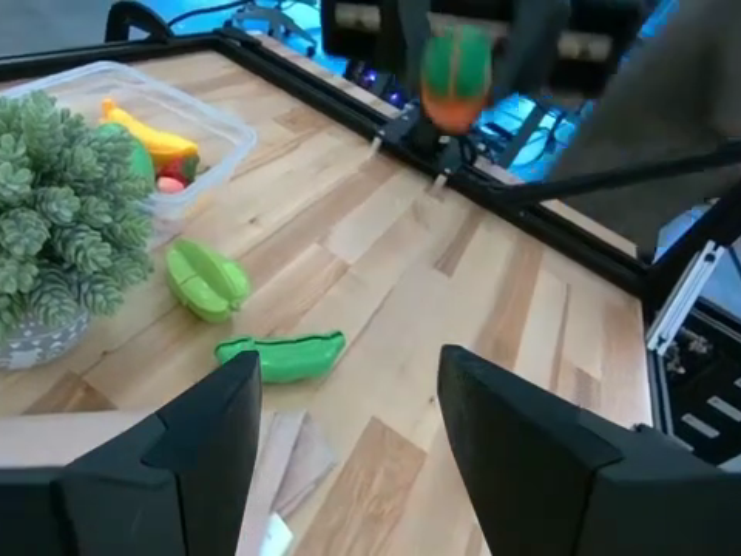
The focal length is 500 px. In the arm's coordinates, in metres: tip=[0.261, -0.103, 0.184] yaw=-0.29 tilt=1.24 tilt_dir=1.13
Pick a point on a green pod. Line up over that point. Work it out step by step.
Green pod: at (298, 357)
Where the gripper would land: below the picture
Gap right in the picture ≈ 0.057 m
Gap up in the picture ≈ 0.158 m
Picture right, in the arm's axes = (cos(yaw), sin(yaw)) = (cos(-0.29), sin(-0.29)) = (0.958, -0.286)
Picture up, in the arm's axes = (-sin(yaw), cos(yaw)) = (0.286, 0.958)
Move = gap right × picture right + gap up × picture up = 0.057 × (0.958, -0.286) + 0.158 × (0.286, 0.958) = (0.100, 0.135) m
New position = tip + move = (0.261, -0.103) + (0.100, 0.135) = (0.361, 0.032) m
Length of the move = √(0.100² + 0.135²) = 0.168 m
Already lined up (within 0.02 m)? 0.168 ≥ 0.02, so no
